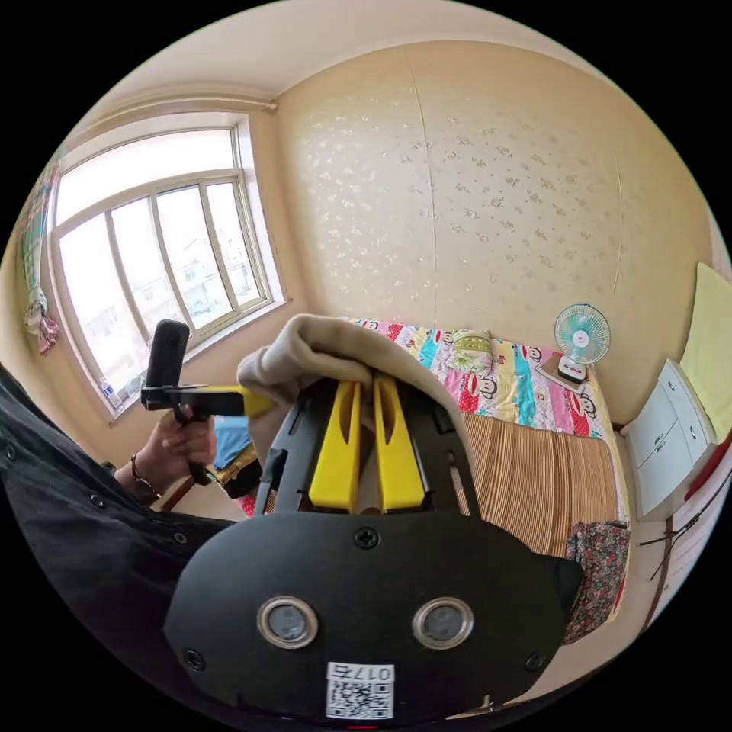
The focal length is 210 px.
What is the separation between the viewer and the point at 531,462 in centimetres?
76.2

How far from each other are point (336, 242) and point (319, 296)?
2.111ft

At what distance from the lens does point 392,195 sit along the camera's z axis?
1.277m

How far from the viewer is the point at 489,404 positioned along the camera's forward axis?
42.22 inches

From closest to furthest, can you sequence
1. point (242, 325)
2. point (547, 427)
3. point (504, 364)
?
point (547, 427), point (504, 364), point (242, 325)

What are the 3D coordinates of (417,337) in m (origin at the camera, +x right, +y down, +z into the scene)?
(0.411, -0.291, 1.692)

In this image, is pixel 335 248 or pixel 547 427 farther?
pixel 335 248

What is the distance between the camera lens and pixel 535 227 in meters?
0.932

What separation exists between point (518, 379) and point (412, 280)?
3.580 feet

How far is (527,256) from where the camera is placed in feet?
3.540

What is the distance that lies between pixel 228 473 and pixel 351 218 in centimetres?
196.9

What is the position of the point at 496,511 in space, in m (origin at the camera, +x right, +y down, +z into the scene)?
(0.519, 0.550, 0.655)

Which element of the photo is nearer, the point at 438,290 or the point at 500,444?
the point at 500,444

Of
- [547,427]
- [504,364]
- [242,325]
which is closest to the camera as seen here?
[547,427]

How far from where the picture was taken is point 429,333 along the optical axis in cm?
170.6

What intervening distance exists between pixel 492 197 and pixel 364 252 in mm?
1109

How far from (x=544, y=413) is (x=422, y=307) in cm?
121.2

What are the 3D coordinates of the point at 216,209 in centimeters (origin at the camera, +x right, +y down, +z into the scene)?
(-138.2, -150.8, 132.4)

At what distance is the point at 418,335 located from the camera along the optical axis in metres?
1.717

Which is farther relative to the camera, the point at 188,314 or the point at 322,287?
the point at 322,287

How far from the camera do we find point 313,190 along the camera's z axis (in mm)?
1488

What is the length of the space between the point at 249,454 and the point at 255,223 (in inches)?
81.19

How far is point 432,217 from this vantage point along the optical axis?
125.3cm
